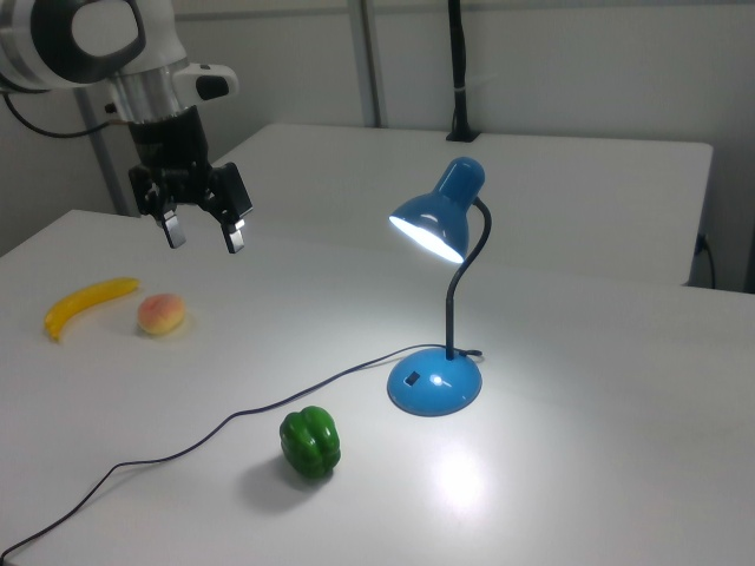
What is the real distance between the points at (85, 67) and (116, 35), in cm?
4.2
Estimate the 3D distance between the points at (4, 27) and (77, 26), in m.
0.07
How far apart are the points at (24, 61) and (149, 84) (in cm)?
12.0
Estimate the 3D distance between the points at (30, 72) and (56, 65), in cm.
3.4
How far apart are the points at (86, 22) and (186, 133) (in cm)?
16.0
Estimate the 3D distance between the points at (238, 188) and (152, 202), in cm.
14.2
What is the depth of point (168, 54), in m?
0.72
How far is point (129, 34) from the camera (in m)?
0.66
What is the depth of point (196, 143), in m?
0.77
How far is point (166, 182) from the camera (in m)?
0.80
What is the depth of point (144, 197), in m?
0.84
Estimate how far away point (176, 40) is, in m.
0.74
